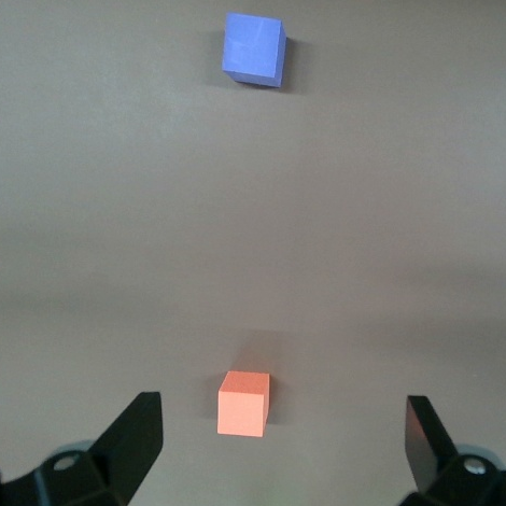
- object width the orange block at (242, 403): 0.066 metres.
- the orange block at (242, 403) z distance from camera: 0.544 metres.
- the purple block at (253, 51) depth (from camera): 0.453 metres.
